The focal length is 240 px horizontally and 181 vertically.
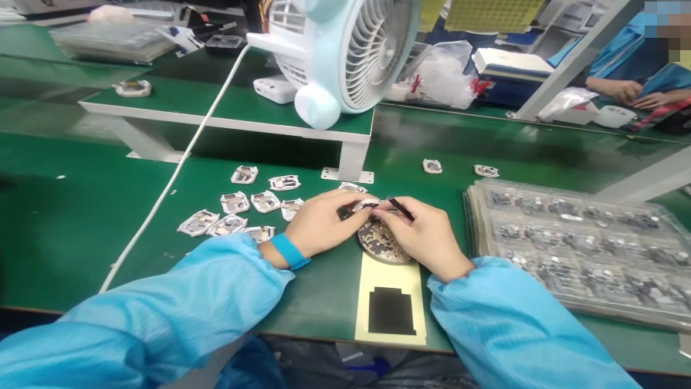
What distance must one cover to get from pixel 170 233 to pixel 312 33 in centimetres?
37.2

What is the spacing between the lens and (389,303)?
12.15 inches

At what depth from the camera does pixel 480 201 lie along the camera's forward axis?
38.3 cm

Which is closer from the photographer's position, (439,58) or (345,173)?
(345,173)

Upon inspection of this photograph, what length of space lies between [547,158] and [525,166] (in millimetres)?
80

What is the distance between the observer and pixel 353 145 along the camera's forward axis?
0.366m

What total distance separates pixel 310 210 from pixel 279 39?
0.247 meters

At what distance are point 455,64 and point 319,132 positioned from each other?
1.904ft

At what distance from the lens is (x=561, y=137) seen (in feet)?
2.493

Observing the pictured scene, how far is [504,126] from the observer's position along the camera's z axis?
2.397 feet

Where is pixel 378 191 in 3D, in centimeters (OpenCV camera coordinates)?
(12.5, -1.6, 88.3)

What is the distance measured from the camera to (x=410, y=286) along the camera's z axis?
323 mm

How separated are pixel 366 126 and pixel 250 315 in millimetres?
337

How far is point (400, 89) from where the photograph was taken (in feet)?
2.274

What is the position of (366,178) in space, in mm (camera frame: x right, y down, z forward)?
(42, -41, 462)

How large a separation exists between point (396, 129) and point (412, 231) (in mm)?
603

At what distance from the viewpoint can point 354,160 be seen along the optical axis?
1.299 ft

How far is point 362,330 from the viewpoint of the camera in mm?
287

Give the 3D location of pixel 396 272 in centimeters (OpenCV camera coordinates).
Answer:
(7.2, 14.3, 33.6)
